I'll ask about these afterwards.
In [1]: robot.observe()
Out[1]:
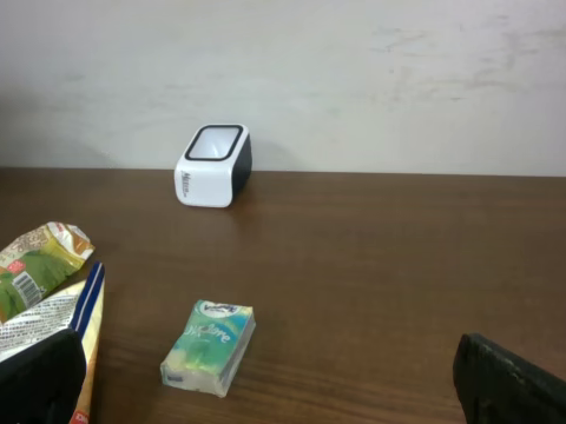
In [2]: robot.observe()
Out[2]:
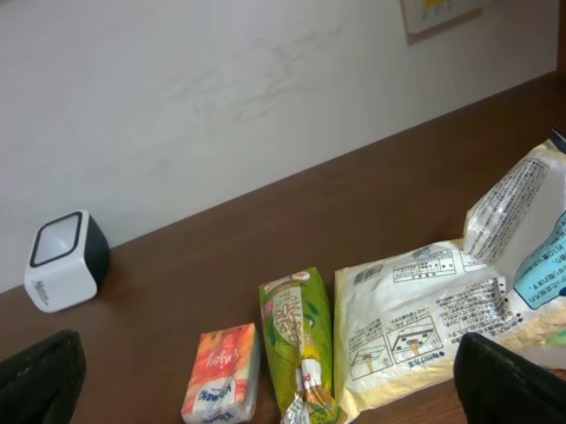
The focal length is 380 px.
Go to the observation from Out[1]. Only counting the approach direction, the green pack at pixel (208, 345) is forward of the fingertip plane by 5.8 inches.
